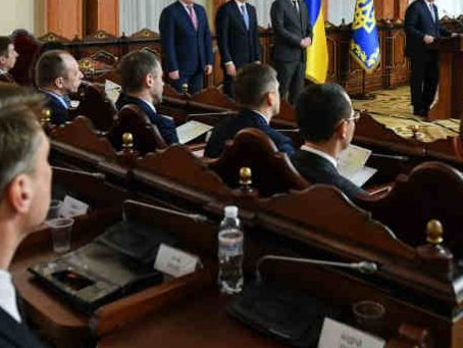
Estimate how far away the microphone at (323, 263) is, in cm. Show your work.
Opposite edges: (254, 271), (375, 263)
Physical size across the view: about 25.9 cm
Size in the image = sqrt((375 - 254)^2 + (271 - 263)^2) = 121 px
Focal length: about 730 px
Depth = focal length * physical size / size in the image = 730 * 25.9 / 121 = 156.3 cm
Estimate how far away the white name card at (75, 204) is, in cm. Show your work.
Opposite edges: (59, 206), (88, 206)
Physical size across the view: about 9.9 cm
Size in the image = 88 - 59 = 29 px
Depth = focal length * physical size / size in the image = 730 * 9.9 / 29 = 249.2 cm
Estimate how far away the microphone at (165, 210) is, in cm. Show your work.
Opposite edges: (122, 213), (206, 216)
Physical size across the view: about 23.7 cm
Size in the image = sqrt((206 - 122)^2 + (216 - 213)^2) = 84 px
Depth = focal length * physical size / size in the image = 730 * 23.7 / 84 = 206.0 cm
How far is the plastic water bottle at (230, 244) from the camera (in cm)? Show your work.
Opposite edges: (230, 205), (230, 294)
Physical size across the view: about 22.2 cm
Size in the image = 294 - 205 = 89 px
Depth = focal length * physical size / size in the image = 730 * 22.2 / 89 = 182.1 cm
